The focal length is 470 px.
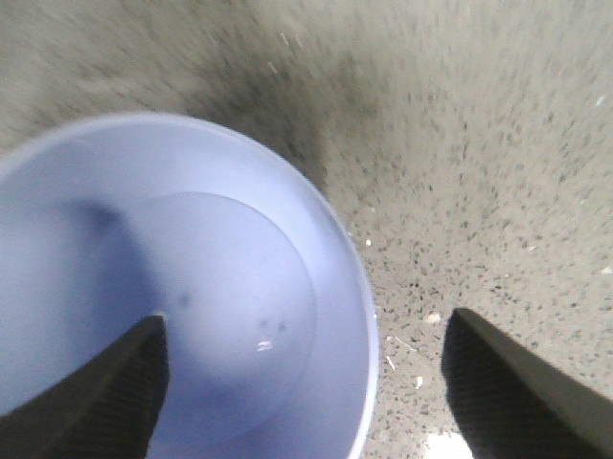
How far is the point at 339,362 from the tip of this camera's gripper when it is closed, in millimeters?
54

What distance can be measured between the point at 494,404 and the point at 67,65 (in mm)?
232

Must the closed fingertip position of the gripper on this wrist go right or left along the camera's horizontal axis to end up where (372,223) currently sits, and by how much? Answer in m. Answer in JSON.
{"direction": "right", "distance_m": 0.028}

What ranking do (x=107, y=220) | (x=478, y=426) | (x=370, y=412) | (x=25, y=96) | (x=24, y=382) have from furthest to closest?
(x=25, y=96) → (x=107, y=220) → (x=24, y=382) → (x=370, y=412) → (x=478, y=426)

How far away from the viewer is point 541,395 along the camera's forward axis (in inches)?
2.99

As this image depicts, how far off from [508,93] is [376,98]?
0.196 ft

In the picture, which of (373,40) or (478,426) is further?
(373,40)

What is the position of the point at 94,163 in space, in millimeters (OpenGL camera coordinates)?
(-81, 21, -178)

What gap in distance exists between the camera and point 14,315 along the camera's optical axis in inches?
7.19

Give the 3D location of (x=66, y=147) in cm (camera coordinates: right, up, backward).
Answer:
(-8.3, 2.4, -16.1)

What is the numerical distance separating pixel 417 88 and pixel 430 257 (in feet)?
0.259

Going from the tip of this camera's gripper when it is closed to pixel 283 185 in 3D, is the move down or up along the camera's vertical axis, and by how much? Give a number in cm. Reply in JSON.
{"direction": "up", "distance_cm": 4.4}

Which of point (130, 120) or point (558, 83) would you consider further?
point (558, 83)

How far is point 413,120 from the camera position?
219 mm

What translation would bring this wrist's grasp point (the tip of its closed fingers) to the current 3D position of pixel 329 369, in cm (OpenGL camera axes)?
(0.6, -2.4, -5.8)

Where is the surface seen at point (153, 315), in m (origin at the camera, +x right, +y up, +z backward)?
(-0.069, -0.042, -0.206)

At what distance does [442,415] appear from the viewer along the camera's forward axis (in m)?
0.211

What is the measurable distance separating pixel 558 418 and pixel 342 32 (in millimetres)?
195

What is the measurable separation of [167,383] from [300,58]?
16.4 cm

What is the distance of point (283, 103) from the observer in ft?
0.727

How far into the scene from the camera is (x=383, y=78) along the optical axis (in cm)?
22.0

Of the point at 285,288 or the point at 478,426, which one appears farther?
the point at 285,288

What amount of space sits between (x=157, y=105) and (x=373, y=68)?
104 mm

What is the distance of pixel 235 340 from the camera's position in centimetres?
20.2

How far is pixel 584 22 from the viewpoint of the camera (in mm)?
218

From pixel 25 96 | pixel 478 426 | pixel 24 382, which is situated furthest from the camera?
pixel 25 96

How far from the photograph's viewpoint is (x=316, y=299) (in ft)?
0.642
